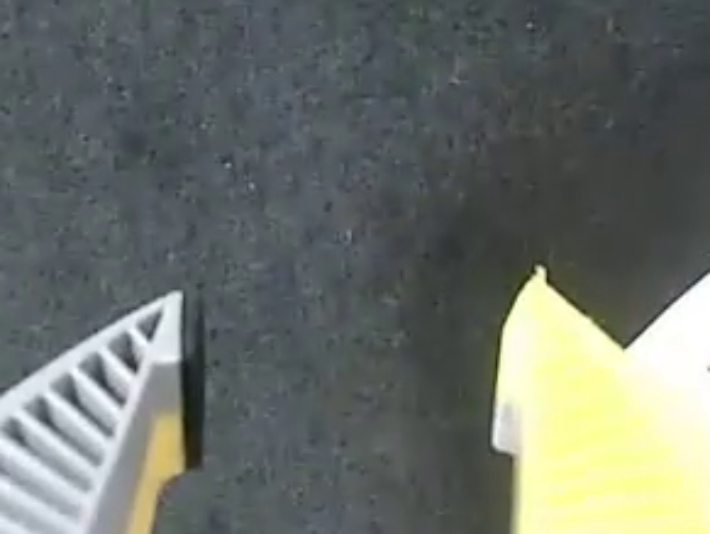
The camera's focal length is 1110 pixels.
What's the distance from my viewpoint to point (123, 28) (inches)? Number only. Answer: 7.0
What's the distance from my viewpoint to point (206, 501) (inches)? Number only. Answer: 6.8
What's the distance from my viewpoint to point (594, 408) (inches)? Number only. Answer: 4.0
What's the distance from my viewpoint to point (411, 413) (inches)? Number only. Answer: 6.6
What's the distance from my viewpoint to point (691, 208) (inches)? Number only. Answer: 6.3
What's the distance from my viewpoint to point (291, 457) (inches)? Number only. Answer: 6.7
